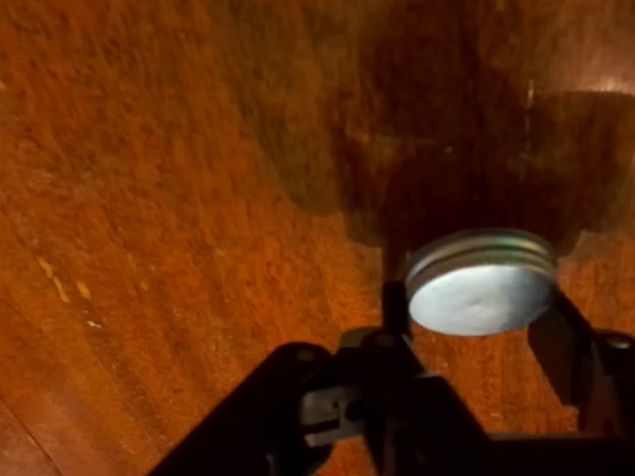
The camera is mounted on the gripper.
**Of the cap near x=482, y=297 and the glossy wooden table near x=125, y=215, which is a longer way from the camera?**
the glossy wooden table

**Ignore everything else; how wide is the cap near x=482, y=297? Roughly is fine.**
approximately 4 centimetres

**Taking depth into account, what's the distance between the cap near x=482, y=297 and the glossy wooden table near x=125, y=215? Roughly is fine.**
approximately 11 centimetres

